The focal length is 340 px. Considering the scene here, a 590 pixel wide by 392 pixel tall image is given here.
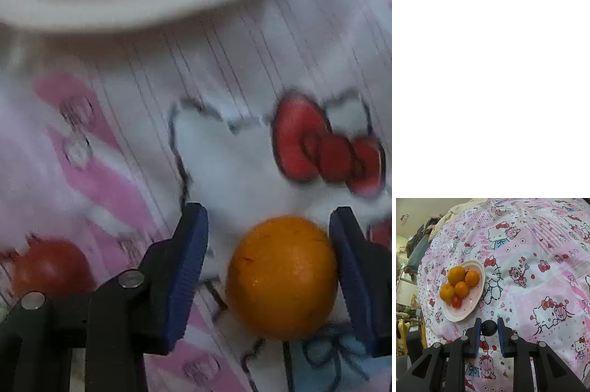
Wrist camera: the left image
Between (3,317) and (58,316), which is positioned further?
(3,317)

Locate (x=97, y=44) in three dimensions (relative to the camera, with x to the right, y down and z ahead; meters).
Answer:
(-0.041, -0.056, 0.119)

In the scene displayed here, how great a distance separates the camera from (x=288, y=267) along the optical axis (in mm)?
98

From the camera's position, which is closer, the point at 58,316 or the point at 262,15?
the point at 58,316

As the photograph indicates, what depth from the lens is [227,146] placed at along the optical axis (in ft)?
0.411

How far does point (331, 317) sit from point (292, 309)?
0.036m

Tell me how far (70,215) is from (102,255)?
0.019 metres

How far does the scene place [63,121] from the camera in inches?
4.90

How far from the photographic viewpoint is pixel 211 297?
12.8 centimetres

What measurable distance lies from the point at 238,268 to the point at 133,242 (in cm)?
4.3

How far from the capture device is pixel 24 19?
0.095 m

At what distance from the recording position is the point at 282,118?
12.4 cm

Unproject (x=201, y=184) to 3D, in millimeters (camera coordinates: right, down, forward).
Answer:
(2, -4, 127)

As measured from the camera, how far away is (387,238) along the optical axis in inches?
4.87

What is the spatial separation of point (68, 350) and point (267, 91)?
111 millimetres

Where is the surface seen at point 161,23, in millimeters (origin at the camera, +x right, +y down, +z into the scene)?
(-16, -64, 119)

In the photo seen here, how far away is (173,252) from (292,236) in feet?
0.120

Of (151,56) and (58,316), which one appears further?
(151,56)

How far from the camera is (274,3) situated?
0.383 ft

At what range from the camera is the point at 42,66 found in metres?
0.120

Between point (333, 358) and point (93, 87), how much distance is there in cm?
14.1
